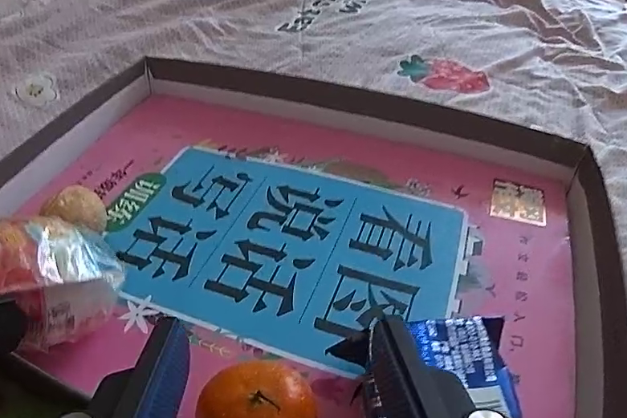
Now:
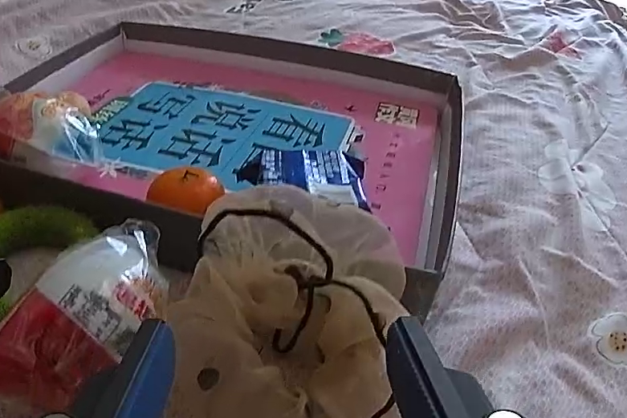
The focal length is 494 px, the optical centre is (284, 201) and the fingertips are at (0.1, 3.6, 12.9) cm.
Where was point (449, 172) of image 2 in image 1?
[604, 310]
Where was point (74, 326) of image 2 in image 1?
out of view
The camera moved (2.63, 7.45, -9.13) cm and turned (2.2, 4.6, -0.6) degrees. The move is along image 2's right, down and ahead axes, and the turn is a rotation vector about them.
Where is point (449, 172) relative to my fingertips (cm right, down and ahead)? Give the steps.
Same point in image 1: (604, 310)
Lens distortion: too large to triangulate
Depth ≈ 27.1 cm
Right of the camera ≈ 9.4 cm
Down from the camera ≈ -1.7 cm
Offset = (right, down, depth) - fingertips = (9.4, -1.7, 27.1) - (0.1, 3.6, 12.9) = (9.3, -5.3, 14.2) cm
Between the fingers? no
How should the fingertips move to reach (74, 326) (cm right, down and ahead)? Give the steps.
Same point in image 1: out of view, so can't triangulate
Depth ≈ 13.6 cm
Right of the camera ≈ -6.3 cm
Down from the camera ≈ 3.8 cm
Offset = (right, down, depth) - fingertips = (-6.3, 3.8, 13.6) - (0.1, 3.6, 12.9) = (-6.4, 0.2, 0.7) cm
Between the fingers? no
